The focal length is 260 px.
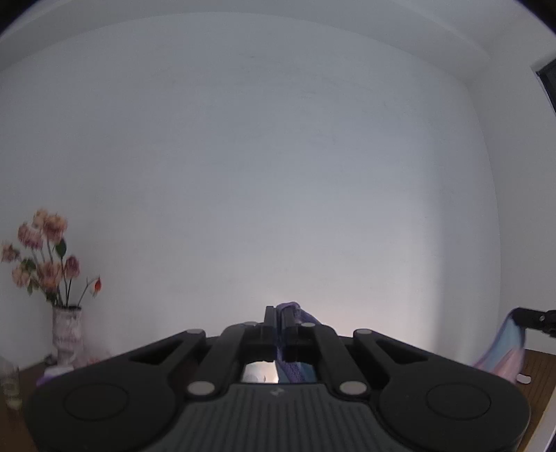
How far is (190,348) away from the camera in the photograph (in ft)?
0.264

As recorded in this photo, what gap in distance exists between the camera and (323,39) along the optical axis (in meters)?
0.988

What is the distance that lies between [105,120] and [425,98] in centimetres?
156.1

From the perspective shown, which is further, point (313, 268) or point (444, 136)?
point (444, 136)

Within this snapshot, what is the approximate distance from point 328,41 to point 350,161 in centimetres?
74.0

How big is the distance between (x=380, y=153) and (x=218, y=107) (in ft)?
2.212

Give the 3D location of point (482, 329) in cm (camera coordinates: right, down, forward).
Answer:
(102.1, 38.9, 96.6)

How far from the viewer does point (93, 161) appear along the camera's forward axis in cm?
78.8

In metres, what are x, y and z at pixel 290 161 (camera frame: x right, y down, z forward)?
(0.036, -0.325, 0.894)

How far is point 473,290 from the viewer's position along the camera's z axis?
97.3 cm

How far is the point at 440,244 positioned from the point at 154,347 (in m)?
1.152

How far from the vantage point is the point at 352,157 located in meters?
0.932

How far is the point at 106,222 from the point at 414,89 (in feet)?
5.128

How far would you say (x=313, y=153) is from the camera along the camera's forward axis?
0.910 metres

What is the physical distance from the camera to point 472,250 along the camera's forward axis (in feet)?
3.256

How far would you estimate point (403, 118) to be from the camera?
0.998 m

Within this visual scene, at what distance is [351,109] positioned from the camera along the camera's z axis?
0.956m

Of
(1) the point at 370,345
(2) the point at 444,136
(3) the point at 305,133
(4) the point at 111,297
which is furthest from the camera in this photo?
(2) the point at 444,136

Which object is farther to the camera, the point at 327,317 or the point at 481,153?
the point at 481,153

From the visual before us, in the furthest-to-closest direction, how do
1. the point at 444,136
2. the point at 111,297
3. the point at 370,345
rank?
1. the point at 444,136
2. the point at 111,297
3. the point at 370,345

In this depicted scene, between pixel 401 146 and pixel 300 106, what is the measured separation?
47.0cm

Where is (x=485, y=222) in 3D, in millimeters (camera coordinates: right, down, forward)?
(1062, -152, 1023)
